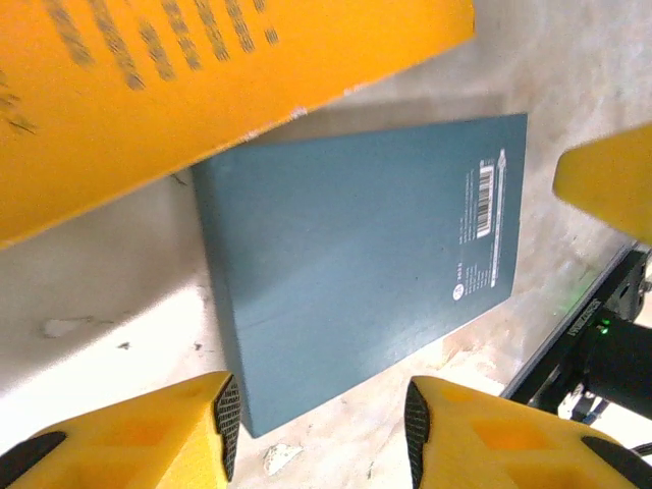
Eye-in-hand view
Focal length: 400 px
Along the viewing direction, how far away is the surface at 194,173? 4.3 inches
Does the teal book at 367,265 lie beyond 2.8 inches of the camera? yes
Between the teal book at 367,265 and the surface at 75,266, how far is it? 3.5 inches
